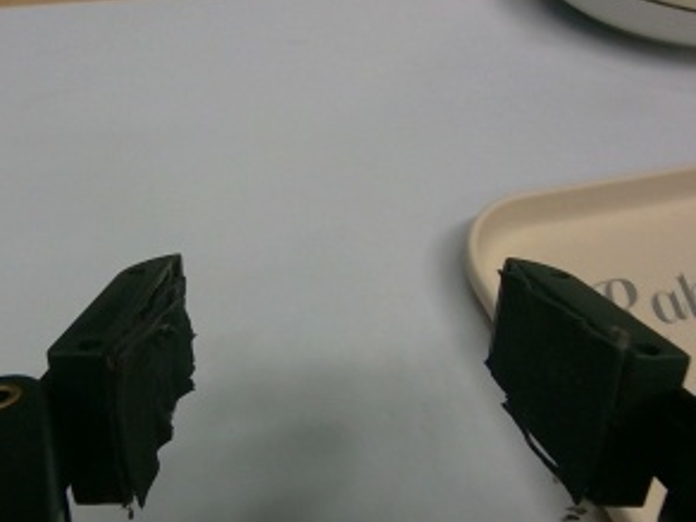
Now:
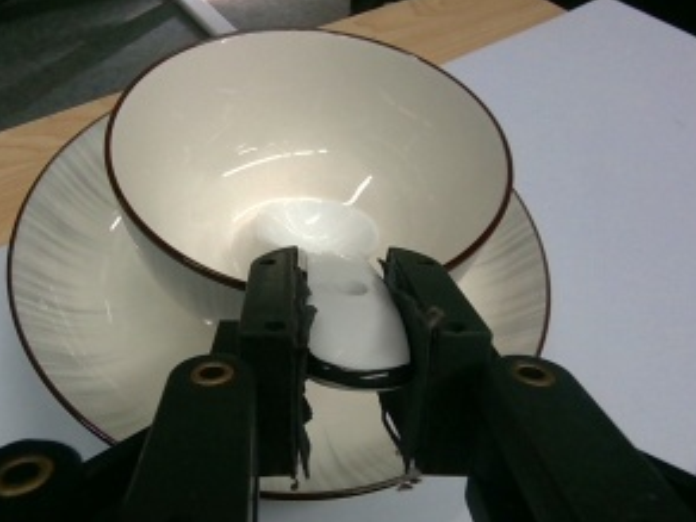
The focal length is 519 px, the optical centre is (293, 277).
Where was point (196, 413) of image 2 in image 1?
on the gripper
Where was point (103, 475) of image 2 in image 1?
on the gripper
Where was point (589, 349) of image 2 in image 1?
out of view
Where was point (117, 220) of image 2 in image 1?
out of view
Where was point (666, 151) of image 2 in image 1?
out of view
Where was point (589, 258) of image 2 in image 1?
out of view
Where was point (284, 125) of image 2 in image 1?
out of view
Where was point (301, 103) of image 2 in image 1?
out of view
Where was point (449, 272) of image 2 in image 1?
on the gripper
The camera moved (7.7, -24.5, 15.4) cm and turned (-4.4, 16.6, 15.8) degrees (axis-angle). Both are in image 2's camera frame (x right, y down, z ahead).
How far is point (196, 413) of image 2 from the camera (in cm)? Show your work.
In image 1: it moves with the camera, so can't triangulate
Depth ≈ 6.3 cm
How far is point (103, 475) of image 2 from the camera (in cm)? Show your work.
In image 1: it moves with the camera, so can't triangulate
Depth ≈ 6.5 cm
